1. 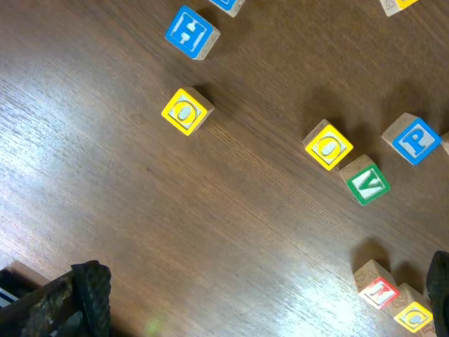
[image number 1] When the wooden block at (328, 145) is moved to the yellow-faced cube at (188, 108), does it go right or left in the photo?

Left

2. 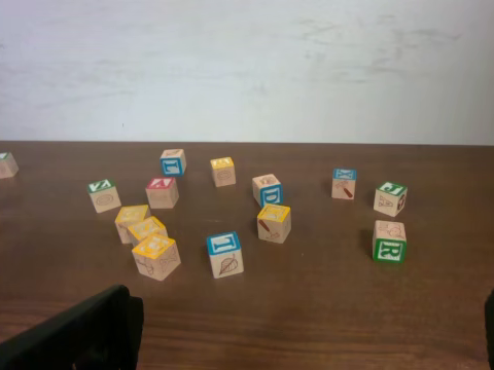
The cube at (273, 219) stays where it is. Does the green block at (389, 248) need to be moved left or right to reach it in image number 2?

Left

